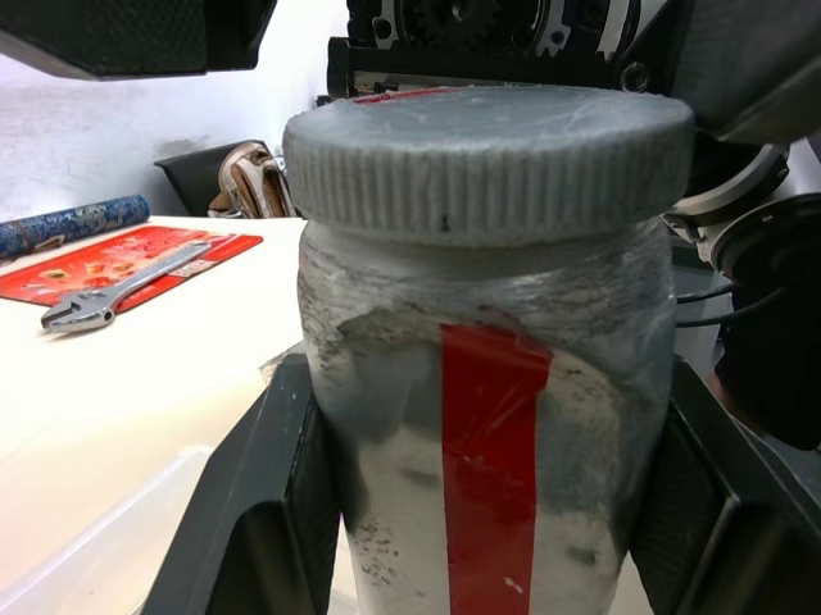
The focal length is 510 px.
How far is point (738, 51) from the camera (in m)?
0.063
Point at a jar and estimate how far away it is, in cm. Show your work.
Pixel: (494, 437)
Endpoints: (307, 351), (671, 351)
Apparent size = 671 - 307 = 364 px
Actual size ≈ 4.6 cm
Depth = focal length × actual size / apparent size = 510 × 4.6 / 364 = 6.4 cm
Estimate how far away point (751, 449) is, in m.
0.061
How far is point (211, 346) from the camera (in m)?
0.440
